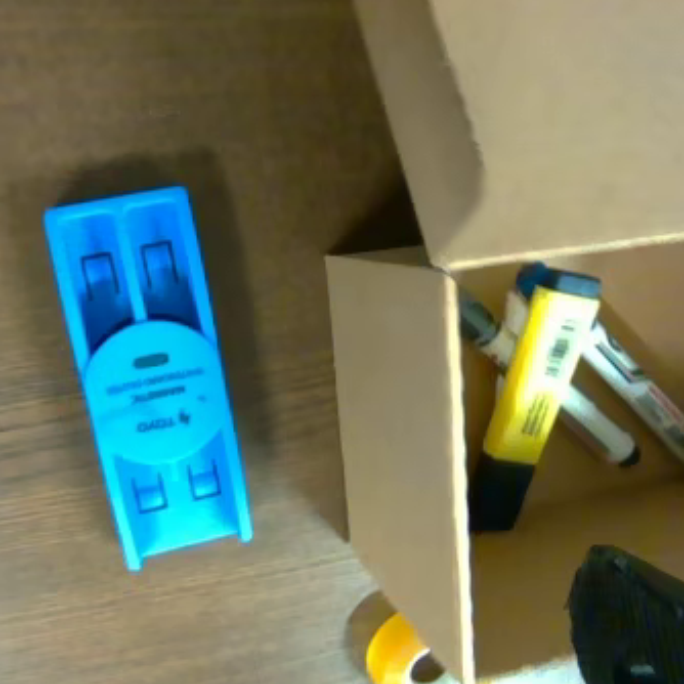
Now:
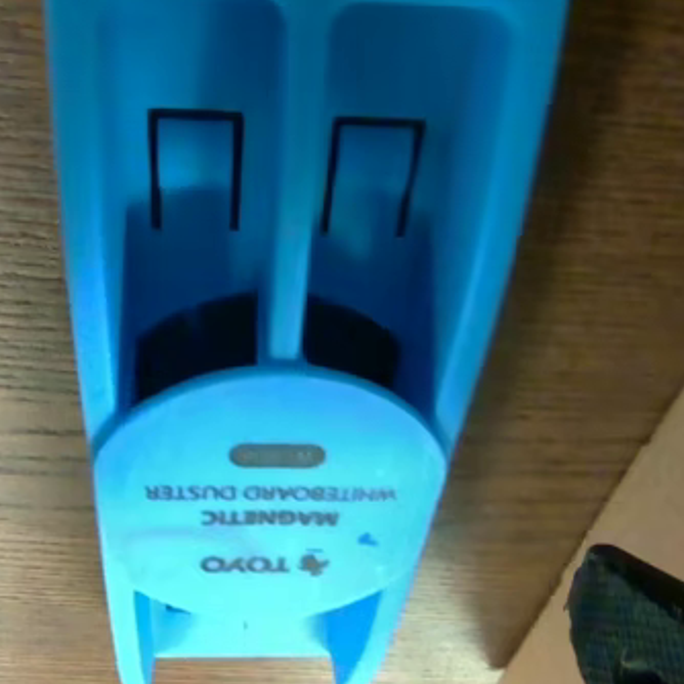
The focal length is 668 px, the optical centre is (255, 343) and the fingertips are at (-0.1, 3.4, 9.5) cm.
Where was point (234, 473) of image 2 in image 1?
[137, 373]
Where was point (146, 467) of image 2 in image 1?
[104, 378]
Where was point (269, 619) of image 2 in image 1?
[176, 457]
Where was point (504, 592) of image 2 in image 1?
[320, 475]
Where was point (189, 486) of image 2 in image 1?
[122, 383]
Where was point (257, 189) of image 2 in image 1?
[121, 275]
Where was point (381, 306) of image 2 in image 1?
[176, 309]
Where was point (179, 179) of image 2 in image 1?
[94, 278]
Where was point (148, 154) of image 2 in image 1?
[82, 272]
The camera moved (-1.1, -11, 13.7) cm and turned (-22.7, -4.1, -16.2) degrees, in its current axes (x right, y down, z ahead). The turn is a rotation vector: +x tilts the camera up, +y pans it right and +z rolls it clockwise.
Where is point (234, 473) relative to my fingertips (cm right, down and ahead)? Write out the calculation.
In image 1: (137, 373)
Lens distortion: small
Without the rotation = (137, 373) rotated by (22.7, 4.1, 16.2) degrees = (214, 72)
Shift in y = 72 - 473 = -401 px
Pixels from centre = 72 - 343 = -271 px
Depth = (focal length * move down - pixels from centre * move ahead) / shift = (668 * (-11) - (-271) * 13.7) / (-401) = (-7348 - (-3712.7)) / (-401) = -3635.3 / (-401) = 9.1 cm
Right of the camera = (x - centre x) * depth / focal length = (234 - 255) * 9.1 / 668 = -0.3 cm
Down from the camera = (y - centre y) * depth / focal length = (473 - 343) * 9.1 / 668 = 1.8 cm
Offset = (right, down, depth) - fingertips = (-0.3, 1.8, 9.1) - (-0.1, 3.4, 9.5) = (-0.2, -1.6, -0.4) cm
If I closed now, would that point be between the fingertips? maybe
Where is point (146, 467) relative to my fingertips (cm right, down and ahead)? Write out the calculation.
In image 1: (104, 378)
Lens distortion: small
Without the rotation = (104, 378) rotated by (22.7, 4.1, 16.2) degrees = (180, 68)
Shift in y = 68 - 467 = -399 px
Pixels from centre = 68 - 343 = -275 px
Depth = (focal length * move down - pixels from centre * move ahead) / shift = (668 * (-11) - (-275) * 13.7) / (-399) = (-7348 - (-3767.5)) / (-399) = -3580.5 / (-399) = 9.0 cm
Right of the camera = (x - centre x) * depth / focal length = (146 - 255) * 9.0 / 668 = -1.5 cm
Down from the camera = (y - centre y) * depth / focal length = (467 - 343) * 9.0 / 668 = 1.7 cm
Offset = (right, down, depth) - fingertips = (-1.5, 1.7, 9.0) - (-0.1, 3.4, 9.5) = (-1.4, -1.7, -0.5) cm
If I closed now, would that point be between the fingertips? maybe
